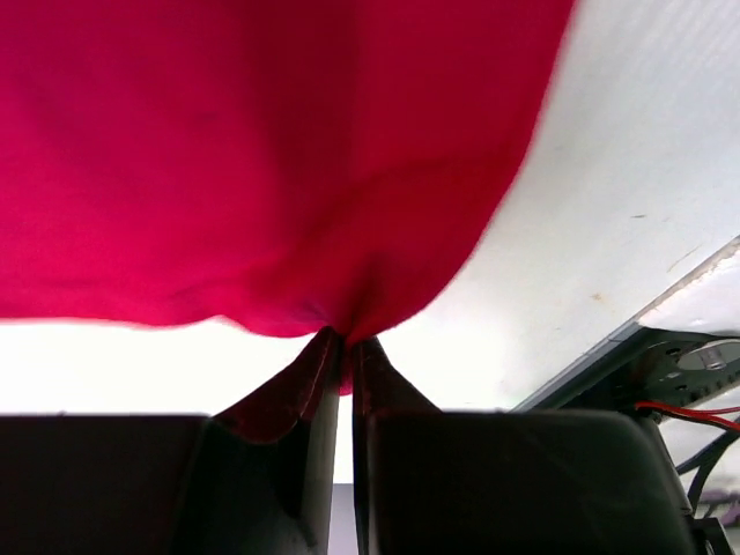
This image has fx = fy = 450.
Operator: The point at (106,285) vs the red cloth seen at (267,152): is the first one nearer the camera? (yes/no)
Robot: No.
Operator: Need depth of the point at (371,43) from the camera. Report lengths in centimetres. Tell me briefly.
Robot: Looking through the camera, the point at (371,43) is about 10.0 centimetres away.
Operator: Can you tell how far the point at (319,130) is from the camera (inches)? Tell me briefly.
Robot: Measured from the camera, the point at (319,130) is 4.6 inches away.
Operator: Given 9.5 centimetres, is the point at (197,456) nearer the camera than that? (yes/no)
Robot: Yes.
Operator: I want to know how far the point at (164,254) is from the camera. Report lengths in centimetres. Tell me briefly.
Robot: The point at (164,254) appears at a camera distance of 14.3 centimetres.
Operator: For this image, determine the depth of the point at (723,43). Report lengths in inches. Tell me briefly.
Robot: The distance from the camera to the point at (723,43) is 4.0 inches.
